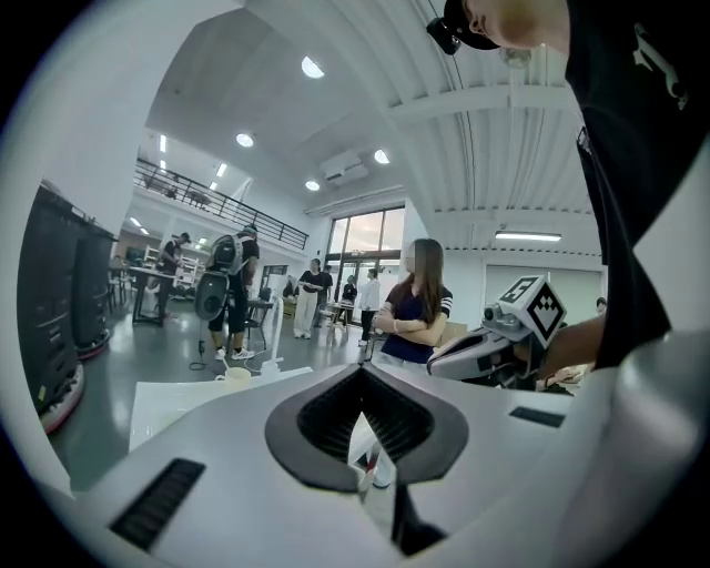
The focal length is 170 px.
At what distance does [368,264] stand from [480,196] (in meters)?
4.157

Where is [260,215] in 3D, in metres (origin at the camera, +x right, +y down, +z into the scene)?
(-3.638, -2.468, 5.606)

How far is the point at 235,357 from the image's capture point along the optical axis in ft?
4.975

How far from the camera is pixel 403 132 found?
125.5 cm

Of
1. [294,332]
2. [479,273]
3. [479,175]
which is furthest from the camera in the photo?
[479,273]

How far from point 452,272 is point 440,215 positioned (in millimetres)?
1962

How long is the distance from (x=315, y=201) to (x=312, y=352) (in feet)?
21.390

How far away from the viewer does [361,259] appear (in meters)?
6.059

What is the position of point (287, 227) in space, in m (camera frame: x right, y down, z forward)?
(-2.853, -2.210, 6.532)

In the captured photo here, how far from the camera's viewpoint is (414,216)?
4835 mm

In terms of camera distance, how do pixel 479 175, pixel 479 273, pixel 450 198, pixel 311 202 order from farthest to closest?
1. pixel 311 202
2. pixel 479 273
3. pixel 450 198
4. pixel 479 175

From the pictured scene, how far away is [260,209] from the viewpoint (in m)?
5.595

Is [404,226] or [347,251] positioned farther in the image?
[347,251]

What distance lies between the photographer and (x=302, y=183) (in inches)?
241.69

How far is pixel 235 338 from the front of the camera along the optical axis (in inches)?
61.56

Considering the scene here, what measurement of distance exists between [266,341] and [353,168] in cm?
544.9

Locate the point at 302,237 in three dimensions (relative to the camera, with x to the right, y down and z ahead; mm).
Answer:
(-2427, -1932, 7207)

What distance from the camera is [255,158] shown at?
15.391 ft

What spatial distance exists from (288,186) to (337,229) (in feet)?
8.936

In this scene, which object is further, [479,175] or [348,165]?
[348,165]

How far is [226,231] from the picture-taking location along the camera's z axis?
466.0 centimetres

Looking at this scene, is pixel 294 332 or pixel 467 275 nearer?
pixel 294 332

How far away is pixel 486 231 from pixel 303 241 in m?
6.763
